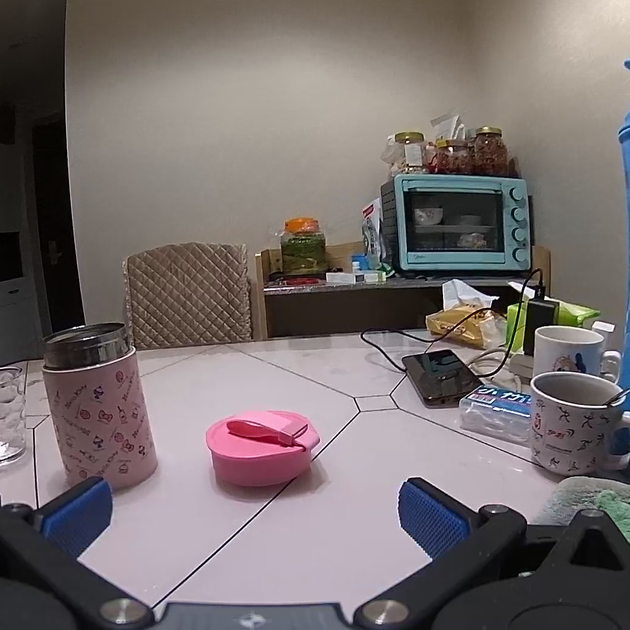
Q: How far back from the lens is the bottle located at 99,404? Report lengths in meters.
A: Its depth is about 0.333 m.
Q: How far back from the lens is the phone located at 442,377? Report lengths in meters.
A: Its depth is about 0.502 m.
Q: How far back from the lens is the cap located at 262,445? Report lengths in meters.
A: Its depth is about 0.343 m.
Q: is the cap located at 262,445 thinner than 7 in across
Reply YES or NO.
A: YES
